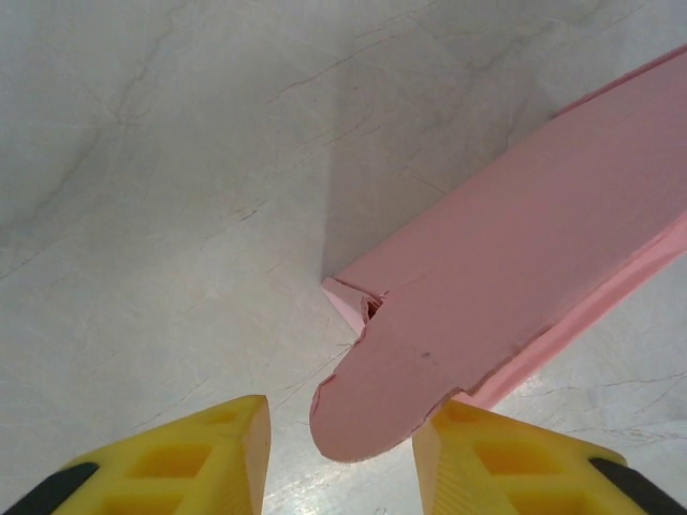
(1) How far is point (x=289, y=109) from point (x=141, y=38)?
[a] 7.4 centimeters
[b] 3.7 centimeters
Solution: a
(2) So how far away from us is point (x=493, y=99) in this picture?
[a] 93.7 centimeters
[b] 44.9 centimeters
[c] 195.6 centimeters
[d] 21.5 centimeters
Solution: d
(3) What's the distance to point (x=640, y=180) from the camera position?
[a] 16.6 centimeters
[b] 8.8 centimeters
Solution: b
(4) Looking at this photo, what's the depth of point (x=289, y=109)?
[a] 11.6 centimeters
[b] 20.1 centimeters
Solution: b
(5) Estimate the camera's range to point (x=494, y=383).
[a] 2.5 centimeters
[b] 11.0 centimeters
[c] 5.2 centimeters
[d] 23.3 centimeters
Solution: b
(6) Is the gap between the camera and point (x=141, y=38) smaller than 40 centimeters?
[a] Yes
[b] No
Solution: a
